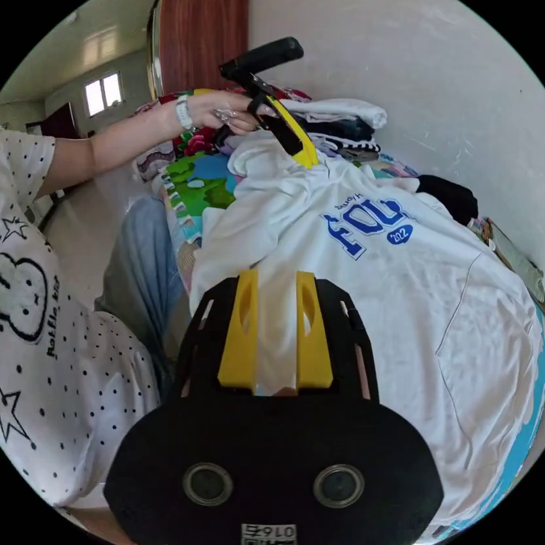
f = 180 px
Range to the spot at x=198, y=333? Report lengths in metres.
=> 0.074
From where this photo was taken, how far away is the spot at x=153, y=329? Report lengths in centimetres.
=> 40.2
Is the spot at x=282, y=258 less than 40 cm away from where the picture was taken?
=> Yes
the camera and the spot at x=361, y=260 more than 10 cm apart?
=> Yes
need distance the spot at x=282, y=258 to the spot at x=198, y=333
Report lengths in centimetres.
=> 18.9
